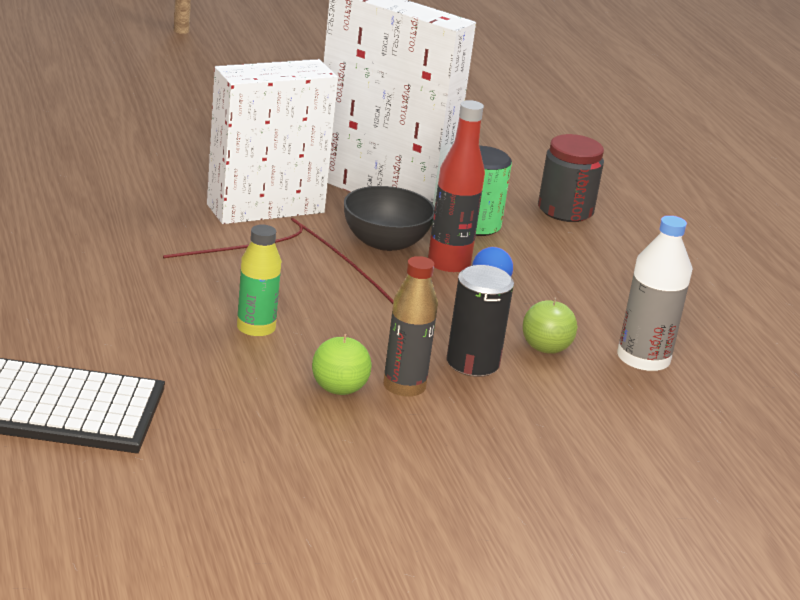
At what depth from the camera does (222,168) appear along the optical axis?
2.113 meters

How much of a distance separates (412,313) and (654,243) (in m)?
0.326

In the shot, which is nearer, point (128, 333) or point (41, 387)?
point (41, 387)

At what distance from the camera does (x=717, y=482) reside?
1.734 meters

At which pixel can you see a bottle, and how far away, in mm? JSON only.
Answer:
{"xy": [259, 283], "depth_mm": 1860}

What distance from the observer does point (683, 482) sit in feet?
5.665

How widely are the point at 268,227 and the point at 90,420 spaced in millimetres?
335

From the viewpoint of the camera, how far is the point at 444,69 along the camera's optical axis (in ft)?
6.929

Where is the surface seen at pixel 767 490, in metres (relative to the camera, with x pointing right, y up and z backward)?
(0.410, -0.212, -1.732)

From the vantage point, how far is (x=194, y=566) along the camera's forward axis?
1509 mm

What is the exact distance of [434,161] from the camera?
2.177m

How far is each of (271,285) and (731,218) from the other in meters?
0.820

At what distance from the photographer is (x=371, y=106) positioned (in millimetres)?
2200

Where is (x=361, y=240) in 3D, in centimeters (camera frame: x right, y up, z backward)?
(-5.2, 8.1, -211.7)

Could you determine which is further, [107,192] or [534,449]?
[107,192]

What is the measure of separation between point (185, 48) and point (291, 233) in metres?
0.698

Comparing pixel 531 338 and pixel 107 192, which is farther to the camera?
pixel 107 192

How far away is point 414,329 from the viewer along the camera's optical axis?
177.1 cm
